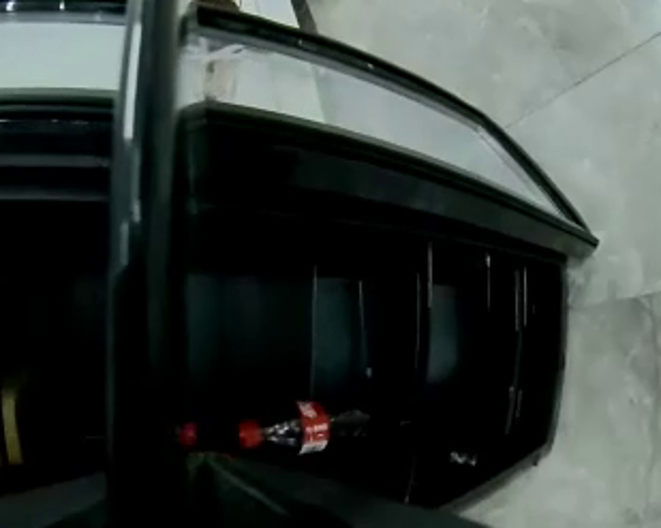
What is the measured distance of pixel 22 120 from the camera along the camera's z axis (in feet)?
0.371

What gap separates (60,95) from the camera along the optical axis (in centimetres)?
12.3

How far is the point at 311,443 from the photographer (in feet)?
1.129

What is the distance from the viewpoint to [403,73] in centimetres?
59.7

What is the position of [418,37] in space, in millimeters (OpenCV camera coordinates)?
(310, -682, 955)

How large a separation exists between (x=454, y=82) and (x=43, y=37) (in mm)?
935

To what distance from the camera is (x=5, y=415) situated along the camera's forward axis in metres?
0.210

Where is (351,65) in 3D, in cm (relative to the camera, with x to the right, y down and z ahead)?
(5.5, -34.1, 54.7)

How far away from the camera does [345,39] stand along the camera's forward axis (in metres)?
1.237

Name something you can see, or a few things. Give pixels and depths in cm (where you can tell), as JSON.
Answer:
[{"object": "red-capped bottle", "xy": [291, 432], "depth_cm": 34.5}, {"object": "shelf", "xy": [262, 313]}]

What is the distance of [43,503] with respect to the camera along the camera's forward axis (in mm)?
41

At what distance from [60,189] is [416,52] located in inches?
43.26

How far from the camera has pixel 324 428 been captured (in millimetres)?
356
